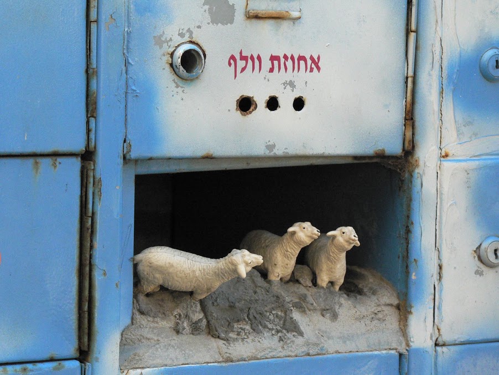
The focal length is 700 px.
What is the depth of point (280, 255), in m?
2.404
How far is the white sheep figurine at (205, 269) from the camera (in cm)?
213.1
